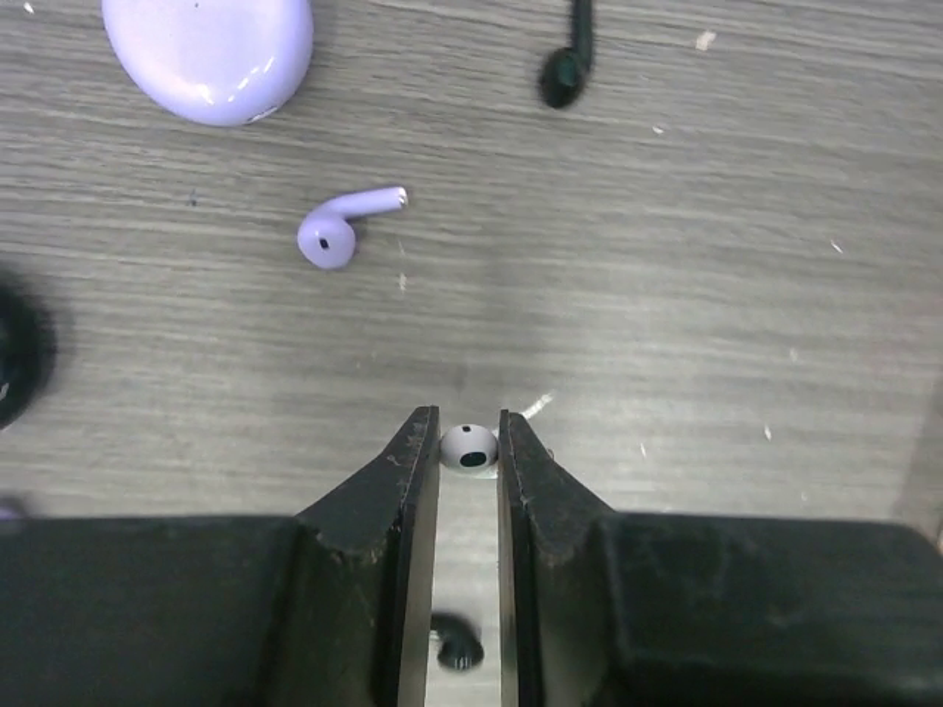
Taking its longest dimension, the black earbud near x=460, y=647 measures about 1.9 centimetres.
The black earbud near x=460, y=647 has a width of 1.3 centimetres.
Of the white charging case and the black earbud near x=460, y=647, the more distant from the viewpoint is the black earbud.
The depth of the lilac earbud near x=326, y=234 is 15.6 centimetres.
